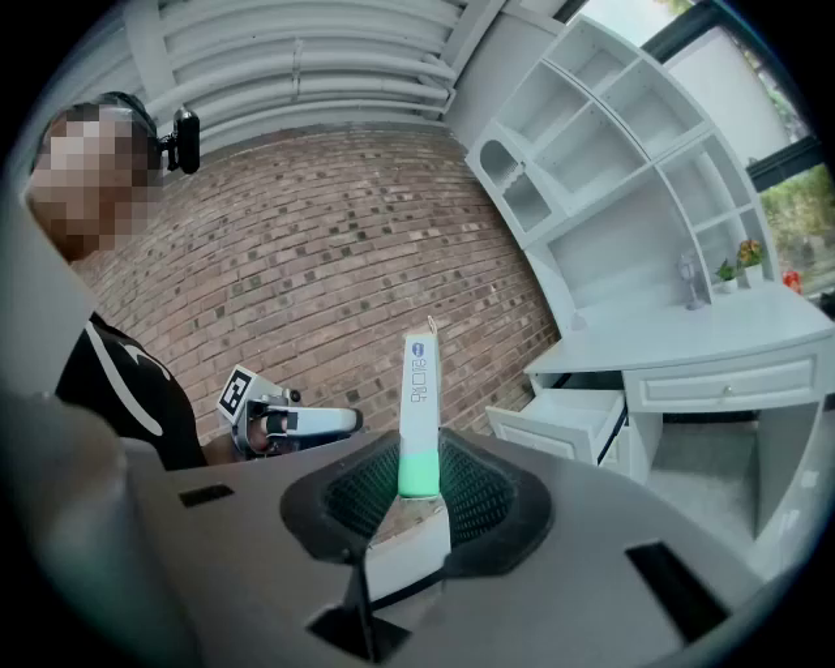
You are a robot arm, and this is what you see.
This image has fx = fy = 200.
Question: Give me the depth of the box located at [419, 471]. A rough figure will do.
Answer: Estimated at 96 millimetres.

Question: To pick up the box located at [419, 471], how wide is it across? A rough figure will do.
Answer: I'd estimate 22 millimetres.

